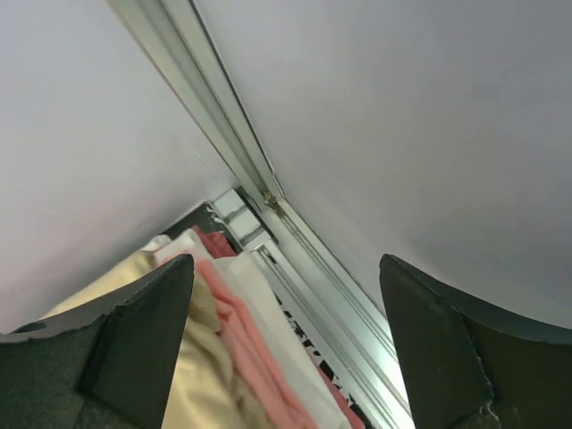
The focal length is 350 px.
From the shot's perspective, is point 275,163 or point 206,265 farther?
point 275,163

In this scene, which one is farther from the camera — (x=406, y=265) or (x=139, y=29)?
(x=139, y=29)

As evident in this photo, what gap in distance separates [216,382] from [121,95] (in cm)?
17.4

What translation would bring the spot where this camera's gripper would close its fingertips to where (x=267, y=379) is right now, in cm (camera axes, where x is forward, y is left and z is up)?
(6.9, 1.2, -8.1)

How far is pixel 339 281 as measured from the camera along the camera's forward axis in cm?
35.8

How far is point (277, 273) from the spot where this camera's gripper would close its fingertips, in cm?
19.2

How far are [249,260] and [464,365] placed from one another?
22.5 centimetres

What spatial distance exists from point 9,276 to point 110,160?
12.4cm

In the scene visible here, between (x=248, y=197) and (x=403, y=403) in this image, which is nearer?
(x=403, y=403)

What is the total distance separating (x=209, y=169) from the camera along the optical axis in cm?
31.8

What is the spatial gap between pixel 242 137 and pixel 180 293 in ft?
0.492

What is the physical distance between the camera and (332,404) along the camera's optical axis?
0.247 metres

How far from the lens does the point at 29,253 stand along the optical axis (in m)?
0.253

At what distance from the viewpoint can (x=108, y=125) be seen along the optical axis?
8.39 inches

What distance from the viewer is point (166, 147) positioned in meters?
0.261

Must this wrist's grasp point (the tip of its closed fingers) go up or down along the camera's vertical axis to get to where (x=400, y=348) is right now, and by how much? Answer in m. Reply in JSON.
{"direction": "down", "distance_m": 0.027}

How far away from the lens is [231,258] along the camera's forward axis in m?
0.293

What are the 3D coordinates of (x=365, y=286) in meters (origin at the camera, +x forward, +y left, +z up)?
(0.333, -0.073, -0.065)

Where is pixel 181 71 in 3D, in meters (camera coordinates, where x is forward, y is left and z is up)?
(0.189, 0.058, 0.080)

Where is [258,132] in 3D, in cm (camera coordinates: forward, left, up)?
(25.4, 2.2, 6.2)

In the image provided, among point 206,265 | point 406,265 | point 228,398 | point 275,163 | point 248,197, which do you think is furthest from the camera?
point 248,197

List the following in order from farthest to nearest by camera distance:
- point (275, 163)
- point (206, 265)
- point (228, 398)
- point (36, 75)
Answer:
point (275, 163), point (206, 265), point (228, 398), point (36, 75)

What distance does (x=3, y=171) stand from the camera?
192 mm

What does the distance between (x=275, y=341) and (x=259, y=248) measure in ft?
0.357

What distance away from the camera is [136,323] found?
0.095m

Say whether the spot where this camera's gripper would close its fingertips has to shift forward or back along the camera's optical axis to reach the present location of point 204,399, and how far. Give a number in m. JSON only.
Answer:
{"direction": "forward", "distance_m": 0.045}

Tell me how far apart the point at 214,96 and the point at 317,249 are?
20.5 centimetres
